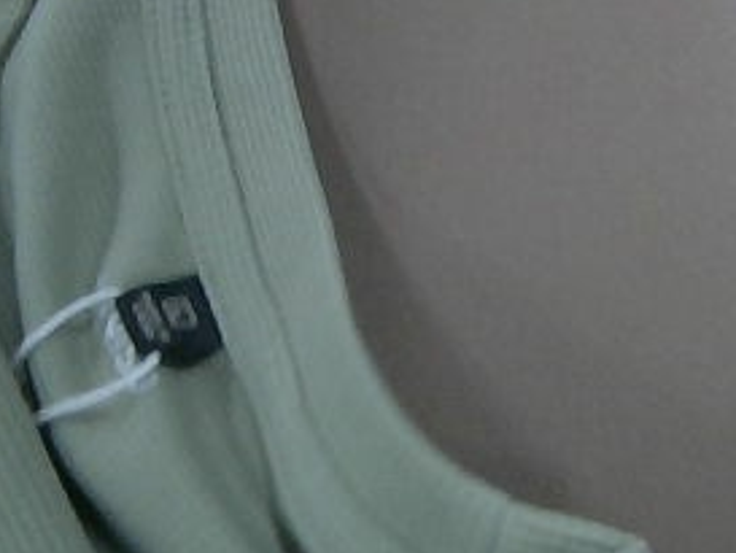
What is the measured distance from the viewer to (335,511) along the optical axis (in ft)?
0.67

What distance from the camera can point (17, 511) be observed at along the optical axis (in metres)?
0.21

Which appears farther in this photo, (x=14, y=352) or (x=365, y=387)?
(x=14, y=352)

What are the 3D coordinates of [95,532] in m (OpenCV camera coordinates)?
(-0.044, 0.041, 0.216)

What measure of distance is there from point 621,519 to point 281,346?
0.06 meters

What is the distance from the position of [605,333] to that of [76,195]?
10.0 centimetres

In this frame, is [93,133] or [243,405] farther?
[93,133]

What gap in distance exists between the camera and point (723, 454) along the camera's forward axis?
0.637 feet

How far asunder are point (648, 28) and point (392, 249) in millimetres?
61

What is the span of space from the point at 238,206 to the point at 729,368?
9.1 centimetres

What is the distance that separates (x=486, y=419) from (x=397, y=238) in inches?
1.41

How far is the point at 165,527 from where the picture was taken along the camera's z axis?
209 mm

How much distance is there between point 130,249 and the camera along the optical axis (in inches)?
9.04

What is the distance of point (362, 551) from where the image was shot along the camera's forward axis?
200mm

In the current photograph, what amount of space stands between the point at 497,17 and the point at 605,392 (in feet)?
0.24

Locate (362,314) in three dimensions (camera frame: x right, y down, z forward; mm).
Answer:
(-1, 6, 217)

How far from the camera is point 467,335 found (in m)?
0.21

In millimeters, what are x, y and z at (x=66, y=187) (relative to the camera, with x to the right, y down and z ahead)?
(-55, -17, 237)

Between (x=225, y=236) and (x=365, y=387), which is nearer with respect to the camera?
(x=365, y=387)

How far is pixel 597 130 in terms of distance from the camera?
21.6 cm

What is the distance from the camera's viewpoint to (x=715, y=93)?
0.698ft
